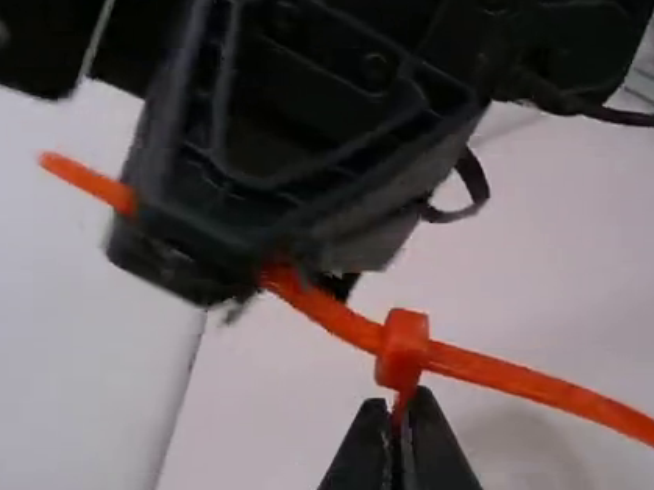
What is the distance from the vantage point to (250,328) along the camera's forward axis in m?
0.81

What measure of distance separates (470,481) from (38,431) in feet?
1.88

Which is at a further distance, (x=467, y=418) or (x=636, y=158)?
(x=636, y=158)

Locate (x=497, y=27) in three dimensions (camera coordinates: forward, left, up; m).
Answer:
(0.131, -0.038, 0.049)

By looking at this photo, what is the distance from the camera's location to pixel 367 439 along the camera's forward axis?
7.7 cm

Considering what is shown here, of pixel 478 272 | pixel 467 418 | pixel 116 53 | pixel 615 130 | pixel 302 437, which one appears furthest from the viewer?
pixel 615 130

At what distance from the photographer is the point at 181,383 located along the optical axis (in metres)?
0.78

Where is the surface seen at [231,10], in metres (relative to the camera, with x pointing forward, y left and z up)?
(0.116, 0.018, 0.045)

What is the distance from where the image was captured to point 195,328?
2.854 feet

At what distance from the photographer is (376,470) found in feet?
0.23

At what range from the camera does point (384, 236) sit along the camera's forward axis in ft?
0.42

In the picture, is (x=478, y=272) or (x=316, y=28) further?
(x=478, y=272)

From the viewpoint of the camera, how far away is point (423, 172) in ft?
0.39

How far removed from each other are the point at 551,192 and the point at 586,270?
0.562ft

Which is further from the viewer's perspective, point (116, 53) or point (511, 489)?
point (511, 489)

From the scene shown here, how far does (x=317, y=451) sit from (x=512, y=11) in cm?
49.4

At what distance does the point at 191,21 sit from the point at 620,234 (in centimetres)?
57.6

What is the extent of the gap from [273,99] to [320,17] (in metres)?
0.02

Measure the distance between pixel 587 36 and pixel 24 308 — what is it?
567mm

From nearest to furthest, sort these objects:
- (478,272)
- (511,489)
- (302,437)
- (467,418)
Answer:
(511,489)
(467,418)
(302,437)
(478,272)

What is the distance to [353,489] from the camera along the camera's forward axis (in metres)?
0.07

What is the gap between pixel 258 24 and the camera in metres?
0.12

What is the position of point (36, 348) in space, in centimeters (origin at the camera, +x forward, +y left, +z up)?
(59.9, 26.6, -9.4)
